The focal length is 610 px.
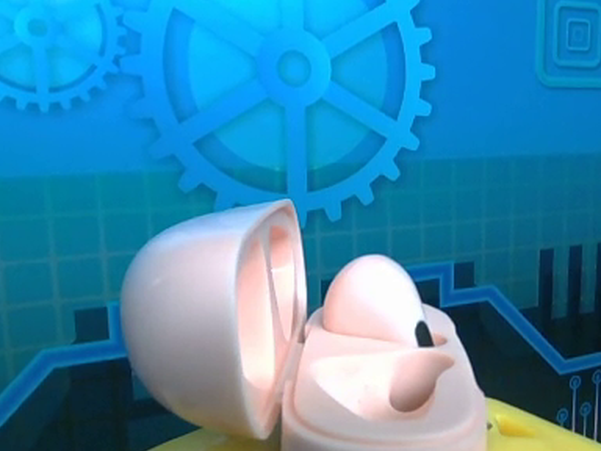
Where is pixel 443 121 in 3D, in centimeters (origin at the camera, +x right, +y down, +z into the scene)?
(14.5, -10.5, 60.3)

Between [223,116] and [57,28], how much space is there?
142mm

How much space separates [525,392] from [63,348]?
1.606 feet

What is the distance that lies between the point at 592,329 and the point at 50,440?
1.927 feet

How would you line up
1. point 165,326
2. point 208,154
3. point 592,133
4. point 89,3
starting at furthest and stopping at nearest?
1. point 592,133
2. point 208,154
3. point 89,3
4. point 165,326

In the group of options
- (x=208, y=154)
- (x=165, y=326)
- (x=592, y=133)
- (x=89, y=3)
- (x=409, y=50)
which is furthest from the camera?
(x=592, y=133)

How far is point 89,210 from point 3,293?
0.296ft

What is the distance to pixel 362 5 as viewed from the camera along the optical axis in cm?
56.0

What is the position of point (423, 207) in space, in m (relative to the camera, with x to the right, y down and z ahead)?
(0.126, -0.018, 0.610)

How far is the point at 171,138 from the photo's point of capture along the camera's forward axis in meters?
0.53

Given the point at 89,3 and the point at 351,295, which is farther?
the point at 89,3

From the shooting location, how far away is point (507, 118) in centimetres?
62.5

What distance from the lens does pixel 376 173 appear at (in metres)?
0.59

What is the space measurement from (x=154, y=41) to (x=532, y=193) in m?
0.42

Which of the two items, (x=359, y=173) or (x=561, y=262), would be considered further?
(x=561, y=262)

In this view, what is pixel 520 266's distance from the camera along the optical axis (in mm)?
658

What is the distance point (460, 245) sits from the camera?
62.9cm

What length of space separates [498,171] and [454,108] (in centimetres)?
8.6

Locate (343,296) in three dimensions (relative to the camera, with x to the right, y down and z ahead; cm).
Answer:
(0.6, 1.0, 8.3)

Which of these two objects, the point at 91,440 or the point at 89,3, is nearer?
the point at 89,3

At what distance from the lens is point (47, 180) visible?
504mm

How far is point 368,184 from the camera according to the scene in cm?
58.8

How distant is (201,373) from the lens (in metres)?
0.07
